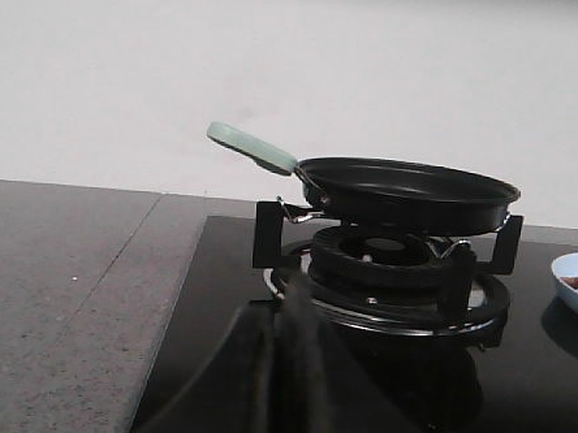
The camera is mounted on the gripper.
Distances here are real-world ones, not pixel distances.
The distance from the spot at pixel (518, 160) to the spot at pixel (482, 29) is 15.8 cm.
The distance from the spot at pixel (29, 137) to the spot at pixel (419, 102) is 44.4 cm.
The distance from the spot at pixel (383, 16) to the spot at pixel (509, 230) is 30.2 cm.
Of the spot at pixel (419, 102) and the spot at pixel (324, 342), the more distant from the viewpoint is the spot at pixel (419, 102).
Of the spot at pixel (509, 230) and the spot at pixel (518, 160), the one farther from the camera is the spot at pixel (518, 160).
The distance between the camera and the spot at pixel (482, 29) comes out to 70.4 cm.
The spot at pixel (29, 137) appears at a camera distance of 72.2 cm.
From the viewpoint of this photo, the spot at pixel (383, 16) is 69.6 cm away.
